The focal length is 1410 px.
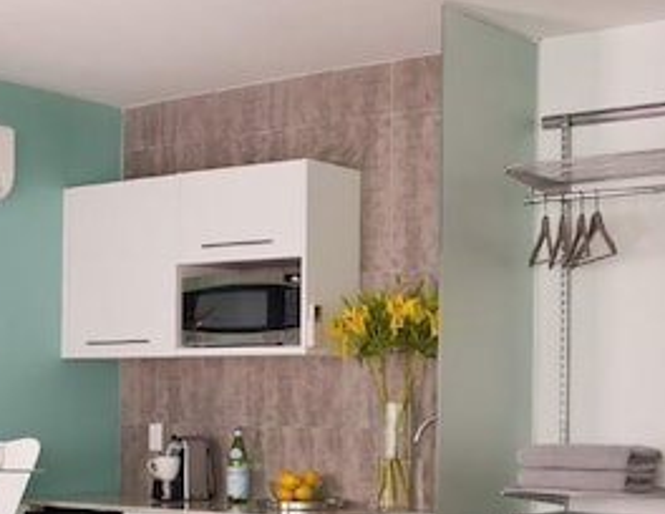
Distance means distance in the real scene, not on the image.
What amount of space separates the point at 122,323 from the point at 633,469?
239 centimetres

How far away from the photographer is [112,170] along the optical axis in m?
6.63

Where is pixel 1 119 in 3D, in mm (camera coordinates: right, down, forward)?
(-1418, -585, 6123)

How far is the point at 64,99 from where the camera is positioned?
6.41m

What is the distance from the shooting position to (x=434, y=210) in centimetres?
557

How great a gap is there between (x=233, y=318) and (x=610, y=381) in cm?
153

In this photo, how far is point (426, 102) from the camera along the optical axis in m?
5.62

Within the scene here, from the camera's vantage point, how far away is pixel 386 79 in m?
5.73

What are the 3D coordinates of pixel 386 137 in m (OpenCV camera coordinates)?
(0.22, -0.48, 5.72)

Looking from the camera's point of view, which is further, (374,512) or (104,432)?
(104,432)

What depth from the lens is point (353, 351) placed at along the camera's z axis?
18.3 ft

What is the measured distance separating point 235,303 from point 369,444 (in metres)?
0.78

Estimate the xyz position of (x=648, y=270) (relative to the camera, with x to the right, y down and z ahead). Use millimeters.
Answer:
(1143, 51, 5086)

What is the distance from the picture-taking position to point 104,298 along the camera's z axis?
6.18 metres

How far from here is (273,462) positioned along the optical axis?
5948 mm

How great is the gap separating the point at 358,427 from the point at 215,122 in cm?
154

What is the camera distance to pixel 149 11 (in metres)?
4.95

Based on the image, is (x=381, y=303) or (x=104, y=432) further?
(x=104, y=432)

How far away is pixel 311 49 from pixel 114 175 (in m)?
1.52

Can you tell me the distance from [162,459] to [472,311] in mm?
1664
